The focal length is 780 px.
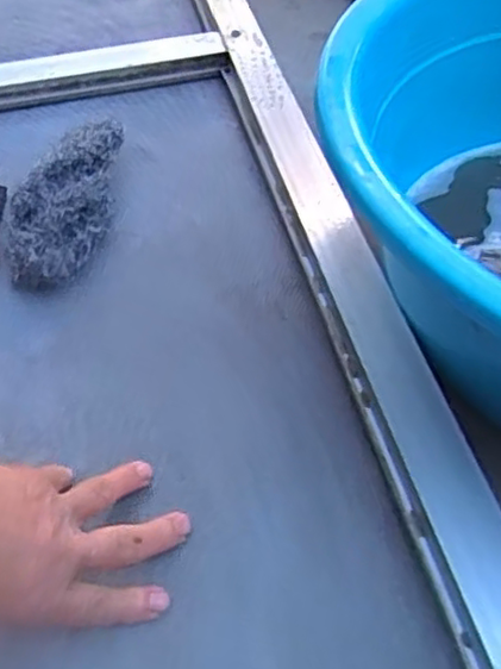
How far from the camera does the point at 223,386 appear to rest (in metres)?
0.521

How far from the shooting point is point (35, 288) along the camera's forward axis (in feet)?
1.851

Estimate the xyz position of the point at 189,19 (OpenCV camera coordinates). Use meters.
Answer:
(-0.064, -0.334, 0.791)

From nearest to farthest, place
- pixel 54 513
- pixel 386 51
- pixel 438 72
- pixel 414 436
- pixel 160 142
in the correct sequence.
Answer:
pixel 54 513, pixel 414 436, pixel 386 51, pixel 438 72, pixel 160 142

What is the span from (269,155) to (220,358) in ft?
0.664

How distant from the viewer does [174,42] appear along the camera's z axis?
727 millimetres

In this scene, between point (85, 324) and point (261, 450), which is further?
point (85, 324)

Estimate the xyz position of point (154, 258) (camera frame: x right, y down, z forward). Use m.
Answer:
(-0.074, -0.059, 0.590)

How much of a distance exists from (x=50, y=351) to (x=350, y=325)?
0.674 ft

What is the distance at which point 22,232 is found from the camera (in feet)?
1.826

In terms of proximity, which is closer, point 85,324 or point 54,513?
point 54,513

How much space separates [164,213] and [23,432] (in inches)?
8.37

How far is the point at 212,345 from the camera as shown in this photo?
54.2 centimetres

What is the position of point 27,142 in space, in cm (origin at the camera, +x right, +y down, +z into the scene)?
(-20.2, -17.4, 68.3)

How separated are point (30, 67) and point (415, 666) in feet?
1.902

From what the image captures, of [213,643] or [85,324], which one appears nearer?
[213,643]

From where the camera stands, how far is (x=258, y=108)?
666 millimetres

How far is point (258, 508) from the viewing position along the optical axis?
1.541ft

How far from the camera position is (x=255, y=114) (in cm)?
66.8

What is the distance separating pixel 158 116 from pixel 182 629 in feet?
1.487

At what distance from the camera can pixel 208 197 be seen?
2.086 feet

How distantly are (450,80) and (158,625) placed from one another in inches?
17.76

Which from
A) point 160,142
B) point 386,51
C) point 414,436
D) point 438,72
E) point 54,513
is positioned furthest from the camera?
point 160,142
